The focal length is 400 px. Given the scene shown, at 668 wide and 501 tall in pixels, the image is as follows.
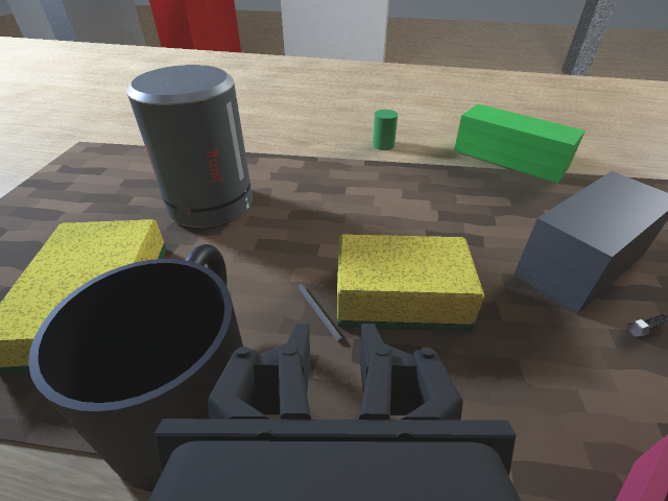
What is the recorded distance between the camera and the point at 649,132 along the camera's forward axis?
47.5cm

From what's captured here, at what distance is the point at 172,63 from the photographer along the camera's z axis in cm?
68.7

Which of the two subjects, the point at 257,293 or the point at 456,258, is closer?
the point at 456,258

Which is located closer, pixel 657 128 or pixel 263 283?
pixel 263 283

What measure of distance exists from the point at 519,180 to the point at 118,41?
1.511m

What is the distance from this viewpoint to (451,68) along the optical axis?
0.662m

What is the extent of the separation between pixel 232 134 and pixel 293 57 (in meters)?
0.487

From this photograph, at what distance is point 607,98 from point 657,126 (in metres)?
0.095

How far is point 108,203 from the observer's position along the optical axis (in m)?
0.360

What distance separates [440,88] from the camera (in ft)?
1.937

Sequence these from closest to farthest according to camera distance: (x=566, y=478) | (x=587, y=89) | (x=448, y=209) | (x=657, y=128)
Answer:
(x=566, y=478)
(x=448, y=209)
(x=657, y=128)
(x=587, y=89)

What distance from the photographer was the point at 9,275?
0.290m

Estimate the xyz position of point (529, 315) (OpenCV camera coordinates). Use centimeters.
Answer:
(12.9, 4.3, 26.0)

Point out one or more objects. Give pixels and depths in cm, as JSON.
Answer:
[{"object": "cylinder", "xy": [384, 129], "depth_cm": 42.5}, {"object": "bolt", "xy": [646, 326], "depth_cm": 24.2}, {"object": "mug", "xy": [137, 355], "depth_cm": 21.5}, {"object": "can", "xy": [193, 142], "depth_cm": 27.8}, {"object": "sponge", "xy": [407, 283], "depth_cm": 23.6}, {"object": "block", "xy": [592, 239], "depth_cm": 23.8}]

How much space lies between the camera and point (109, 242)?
0.890ft

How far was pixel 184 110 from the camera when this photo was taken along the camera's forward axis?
0.263 meters

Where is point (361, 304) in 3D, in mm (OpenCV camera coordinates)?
(17, 32, 237)

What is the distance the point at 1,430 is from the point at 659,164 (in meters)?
0.584
